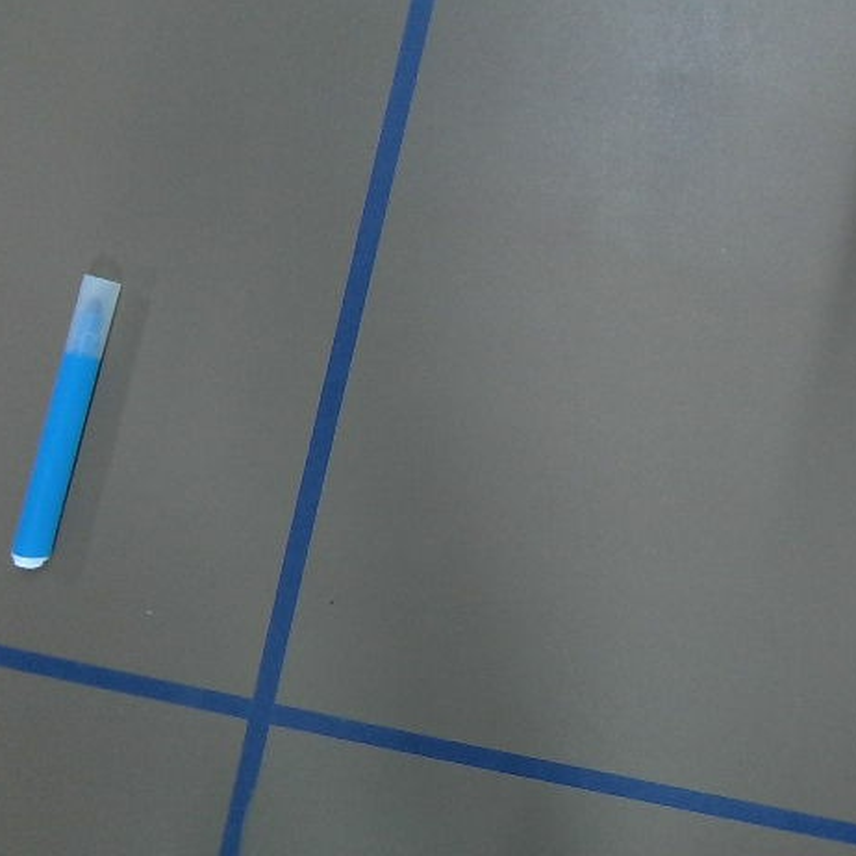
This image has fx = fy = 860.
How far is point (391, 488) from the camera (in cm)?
39.1
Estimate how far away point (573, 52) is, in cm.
38.5
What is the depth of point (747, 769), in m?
0.400
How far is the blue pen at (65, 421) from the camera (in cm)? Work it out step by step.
Actual span ≈ 13.4 cm
Edges: (26, 570), (103, 278)
Span in pixels = √((103 − 26)² + (570 − 278)²) = 302 px
Depth = focal length × actual span / span in pixels = 860 × 13.4 / 302 = 38.2 cm
